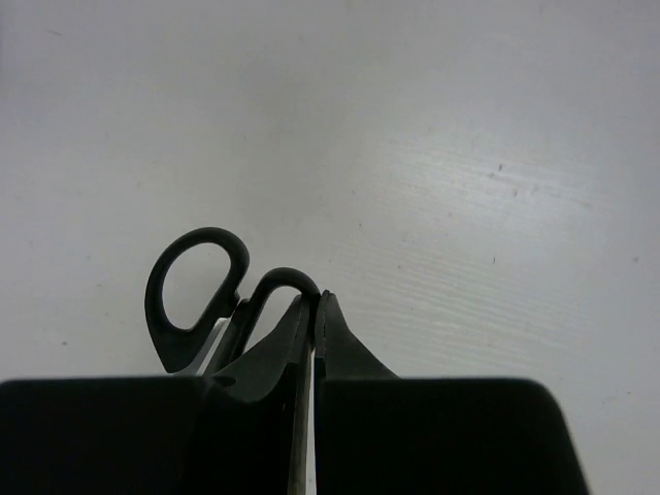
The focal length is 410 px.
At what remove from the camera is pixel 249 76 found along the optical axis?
0.858ft

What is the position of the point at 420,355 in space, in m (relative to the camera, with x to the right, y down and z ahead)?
(0.057, 0.067, 0.260)

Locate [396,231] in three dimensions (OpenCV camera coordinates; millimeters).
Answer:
(41, -12, 259)

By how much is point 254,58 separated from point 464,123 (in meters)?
0.140

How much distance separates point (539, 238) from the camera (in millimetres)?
254

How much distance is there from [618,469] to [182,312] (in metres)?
0.297

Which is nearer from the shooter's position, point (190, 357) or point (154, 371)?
point (190, 357)

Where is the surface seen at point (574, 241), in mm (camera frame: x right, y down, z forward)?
(152, -5, 252)

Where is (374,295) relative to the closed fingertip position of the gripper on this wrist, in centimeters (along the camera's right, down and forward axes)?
(3.3, 1.0, 11.2)

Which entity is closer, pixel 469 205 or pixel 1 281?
pixel 469 205

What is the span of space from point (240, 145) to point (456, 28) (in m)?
0.155

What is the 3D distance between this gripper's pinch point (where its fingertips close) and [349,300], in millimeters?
115

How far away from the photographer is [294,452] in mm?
60

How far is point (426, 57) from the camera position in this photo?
0.254 meters

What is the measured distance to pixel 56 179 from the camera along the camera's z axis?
27.1cm

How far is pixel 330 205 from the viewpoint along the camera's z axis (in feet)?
0.856

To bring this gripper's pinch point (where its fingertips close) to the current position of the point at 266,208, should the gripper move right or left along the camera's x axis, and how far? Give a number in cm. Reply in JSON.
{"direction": "left", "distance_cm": 3.7}

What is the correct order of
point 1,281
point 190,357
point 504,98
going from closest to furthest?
point 190,357 < point 504,98 < point 1,281

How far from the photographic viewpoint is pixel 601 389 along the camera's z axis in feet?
0.834

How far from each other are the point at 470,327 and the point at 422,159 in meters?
0.111

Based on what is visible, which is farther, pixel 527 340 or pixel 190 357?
pixel 527 340

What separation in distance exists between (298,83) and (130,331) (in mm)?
198

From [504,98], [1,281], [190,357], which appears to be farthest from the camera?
[1,281]

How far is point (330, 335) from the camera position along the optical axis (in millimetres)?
100

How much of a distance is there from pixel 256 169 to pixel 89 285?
0.138 metres

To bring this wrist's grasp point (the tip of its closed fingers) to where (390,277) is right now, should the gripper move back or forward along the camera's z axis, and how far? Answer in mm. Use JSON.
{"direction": "forward", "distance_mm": 111}

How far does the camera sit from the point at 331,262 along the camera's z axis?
26.2 cm
